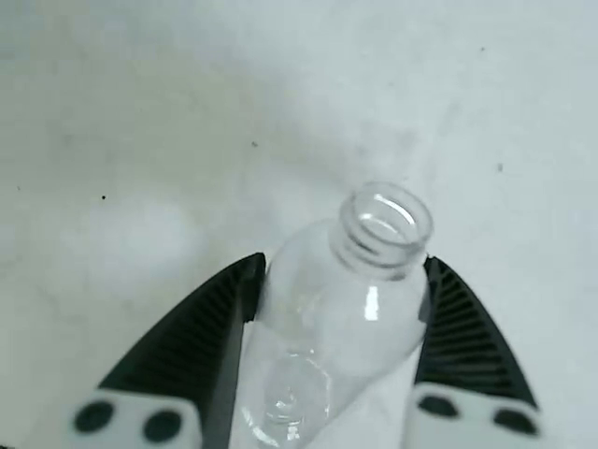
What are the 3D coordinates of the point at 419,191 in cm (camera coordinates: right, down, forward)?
(4.1, -1.2, 15.3)

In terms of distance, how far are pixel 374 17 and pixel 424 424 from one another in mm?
118

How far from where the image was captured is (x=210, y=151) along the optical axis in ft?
0.47

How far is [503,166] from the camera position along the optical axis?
0.15m

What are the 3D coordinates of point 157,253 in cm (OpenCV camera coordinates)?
(-5.5, 1.0, 15.6)

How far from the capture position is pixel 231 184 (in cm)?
14.8

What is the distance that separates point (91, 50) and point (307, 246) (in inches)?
3.72

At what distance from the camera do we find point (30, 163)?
143 millimetres

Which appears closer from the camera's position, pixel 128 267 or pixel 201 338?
pixel 201 338

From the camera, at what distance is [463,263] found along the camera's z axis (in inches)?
6.42

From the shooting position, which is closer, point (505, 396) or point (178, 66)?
point (505, 396)

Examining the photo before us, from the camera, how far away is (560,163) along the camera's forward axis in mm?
153

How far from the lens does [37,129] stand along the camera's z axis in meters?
0.14

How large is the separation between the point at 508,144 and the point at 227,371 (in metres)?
0.12

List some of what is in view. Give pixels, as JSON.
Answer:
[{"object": "open-necked bottle", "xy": [348, 297]}]

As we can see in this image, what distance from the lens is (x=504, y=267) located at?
165mm

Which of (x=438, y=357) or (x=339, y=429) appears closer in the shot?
(x=438, y=357)

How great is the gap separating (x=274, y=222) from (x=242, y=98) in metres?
0.04
